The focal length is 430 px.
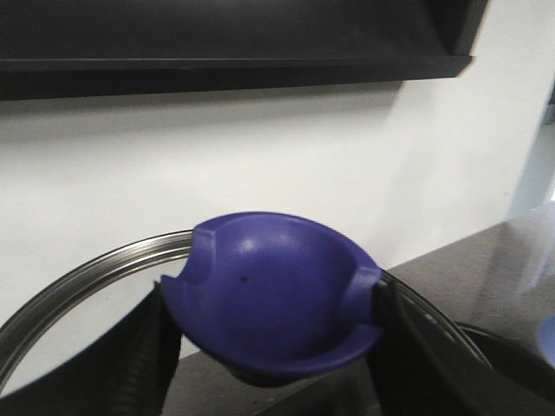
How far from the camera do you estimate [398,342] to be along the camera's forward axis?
0.279 feet

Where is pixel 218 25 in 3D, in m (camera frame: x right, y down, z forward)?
(-0.040, -0.113, 0.294)

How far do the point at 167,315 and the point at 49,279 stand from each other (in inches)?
11.65

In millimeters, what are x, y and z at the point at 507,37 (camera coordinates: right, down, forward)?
(319, -213, 600)

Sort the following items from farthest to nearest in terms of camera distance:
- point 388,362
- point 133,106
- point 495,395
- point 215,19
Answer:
point 133,106 > point 215,19 > point 388,362 > point 495,395

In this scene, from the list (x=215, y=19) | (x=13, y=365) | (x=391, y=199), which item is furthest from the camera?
(x=391, y=199)

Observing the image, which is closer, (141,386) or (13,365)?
(141,386)

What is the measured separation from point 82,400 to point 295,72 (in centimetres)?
29.6

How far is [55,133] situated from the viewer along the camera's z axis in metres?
0.31

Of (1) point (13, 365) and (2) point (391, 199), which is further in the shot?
(2) point (391, 199)

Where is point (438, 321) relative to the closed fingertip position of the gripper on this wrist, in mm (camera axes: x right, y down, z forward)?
(53, 10, 26)

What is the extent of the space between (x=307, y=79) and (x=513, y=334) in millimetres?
431

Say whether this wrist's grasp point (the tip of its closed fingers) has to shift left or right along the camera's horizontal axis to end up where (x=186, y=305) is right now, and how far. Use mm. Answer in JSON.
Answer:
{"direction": "left", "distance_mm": 20}

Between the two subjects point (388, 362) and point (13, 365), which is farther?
point (13, 365)

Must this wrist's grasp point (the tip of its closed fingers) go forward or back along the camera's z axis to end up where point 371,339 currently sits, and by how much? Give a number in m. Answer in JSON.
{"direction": "back", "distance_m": 0.023}

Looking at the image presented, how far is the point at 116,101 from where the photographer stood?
32.3 centimetres

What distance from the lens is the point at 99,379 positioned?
0.07 meters

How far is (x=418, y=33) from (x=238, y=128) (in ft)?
0.64

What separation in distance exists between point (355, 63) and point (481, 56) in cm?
31.4

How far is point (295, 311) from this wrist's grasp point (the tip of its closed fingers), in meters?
0.006

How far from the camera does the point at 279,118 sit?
0.42 meters

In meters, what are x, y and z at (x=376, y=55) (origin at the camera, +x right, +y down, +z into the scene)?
(0.087, -0.118, 0.377)

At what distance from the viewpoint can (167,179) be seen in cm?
37.2

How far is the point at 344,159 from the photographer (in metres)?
0.50

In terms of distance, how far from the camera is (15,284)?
0.33 m

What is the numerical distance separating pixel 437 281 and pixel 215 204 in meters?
0.38

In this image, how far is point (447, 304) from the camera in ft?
1.90
